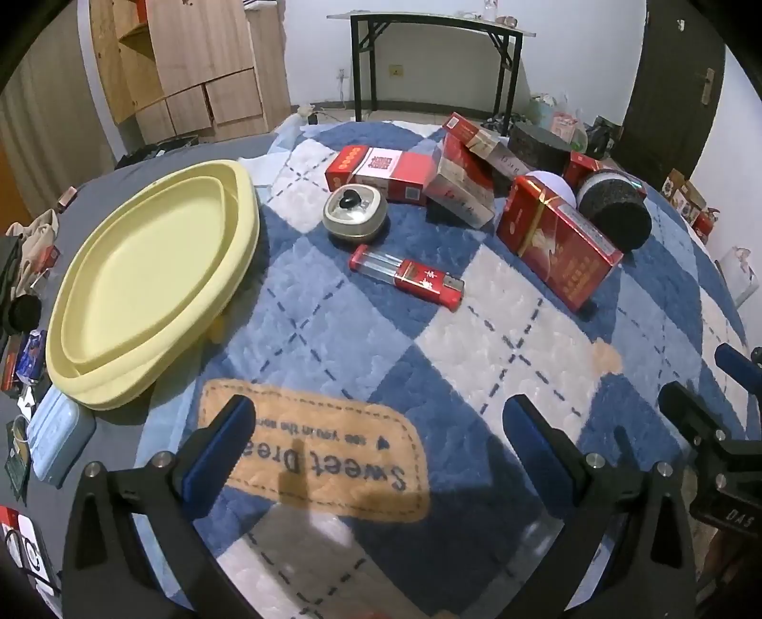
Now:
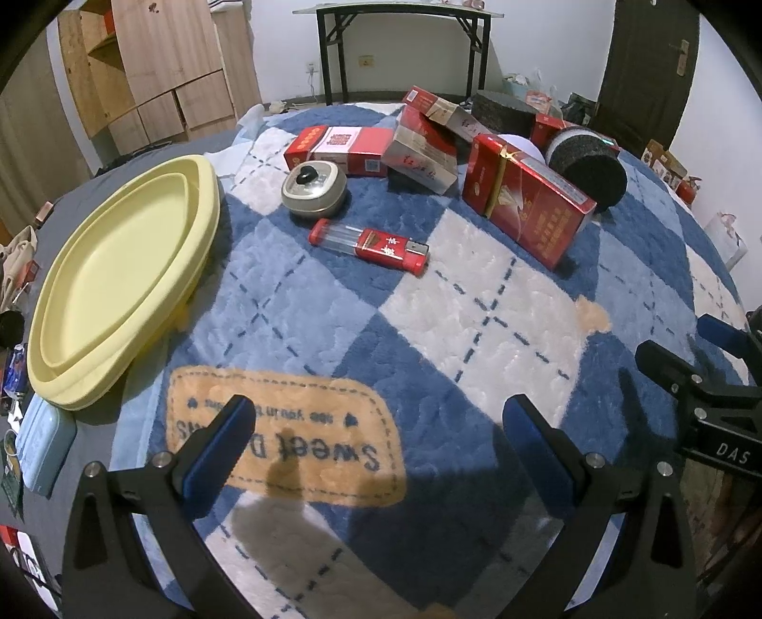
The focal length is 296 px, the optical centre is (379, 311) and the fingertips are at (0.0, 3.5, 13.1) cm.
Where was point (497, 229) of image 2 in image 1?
[527, 268]
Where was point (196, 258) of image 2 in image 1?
[237, 273]
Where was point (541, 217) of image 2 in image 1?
[571, 263]
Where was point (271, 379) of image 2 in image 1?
[308, 400]
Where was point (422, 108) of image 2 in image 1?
[462, 138]
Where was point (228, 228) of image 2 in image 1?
[265, 242]
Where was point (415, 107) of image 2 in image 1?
[455, 136]
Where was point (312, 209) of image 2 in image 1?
[353, 234]
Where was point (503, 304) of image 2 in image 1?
[528, 342]
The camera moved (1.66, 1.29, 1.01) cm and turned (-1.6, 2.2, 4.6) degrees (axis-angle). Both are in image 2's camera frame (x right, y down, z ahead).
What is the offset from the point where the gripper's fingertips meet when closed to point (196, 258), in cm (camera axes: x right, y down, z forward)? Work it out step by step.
Same point in image 1: (237, 273)
Lens distortion: too large to triangulate
Depth by eye ≈ 16.5 cm
Right of the camera ≈ -12.0 cm
Down from the camera ≈ -3.5 cm
Offset = (right, down, depth) - fingertips = (-12.0, -3.5, 16.5) - (0.0, 3.5, 13.1) = (-12.0, -7.0, 3.4) cm
Between the fingers? no
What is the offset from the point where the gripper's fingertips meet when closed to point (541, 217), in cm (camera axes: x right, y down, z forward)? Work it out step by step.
Same point in image 1: (571, 263)
Lens distortion: too large to triangulate
Depth by eye ≈ 16.2 cm
Right of the camera ≈ 10.4 cm
Down from the camera ≈ -6.0 cm
Offset = (right, down, depth) - fingertips = (10.4, -6.0, 16.2) - (0.0, 3.5, 13.1) = (10.4, -9.5, 3.1) cm
Between the fingers? no
